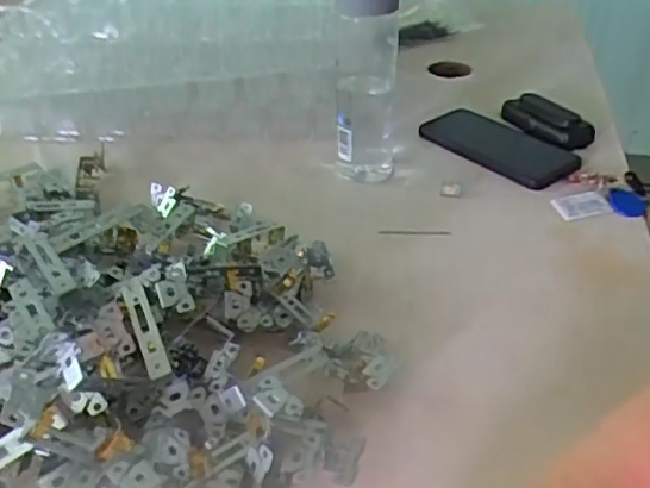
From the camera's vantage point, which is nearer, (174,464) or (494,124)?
(174,464)

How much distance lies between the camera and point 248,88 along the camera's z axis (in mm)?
738

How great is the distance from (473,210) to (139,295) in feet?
1.136

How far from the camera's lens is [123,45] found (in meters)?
0.698

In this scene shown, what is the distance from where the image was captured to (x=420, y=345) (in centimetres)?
49.6

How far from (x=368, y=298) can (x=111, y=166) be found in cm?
36.9

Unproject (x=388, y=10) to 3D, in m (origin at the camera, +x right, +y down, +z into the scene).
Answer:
(0.055, -0.203, 0.589)

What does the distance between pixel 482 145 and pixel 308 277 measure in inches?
12.85

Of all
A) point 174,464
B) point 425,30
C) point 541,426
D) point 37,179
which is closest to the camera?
point 174,464

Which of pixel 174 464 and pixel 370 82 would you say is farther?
pixel 370 82

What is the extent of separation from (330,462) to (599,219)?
1.239ft

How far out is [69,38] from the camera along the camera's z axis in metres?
0.718

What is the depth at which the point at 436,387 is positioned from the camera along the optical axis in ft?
1.506

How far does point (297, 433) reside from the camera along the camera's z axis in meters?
0.400

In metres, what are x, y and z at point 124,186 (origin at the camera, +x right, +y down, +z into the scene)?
(-0.215, -0.062, 0.726)

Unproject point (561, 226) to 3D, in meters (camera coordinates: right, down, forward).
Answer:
(0.219, -0.016, 0.630)

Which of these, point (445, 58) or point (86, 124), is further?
point (445, 58)

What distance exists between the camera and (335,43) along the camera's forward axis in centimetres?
70.4

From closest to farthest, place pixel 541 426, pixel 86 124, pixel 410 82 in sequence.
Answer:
pixel 541 426, pixel 86 124, pixel 410 82

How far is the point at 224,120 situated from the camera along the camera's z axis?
28.42 inches

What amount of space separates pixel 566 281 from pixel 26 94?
57.3cm

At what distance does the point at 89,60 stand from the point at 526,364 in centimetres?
54.4

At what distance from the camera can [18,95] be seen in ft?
2.383
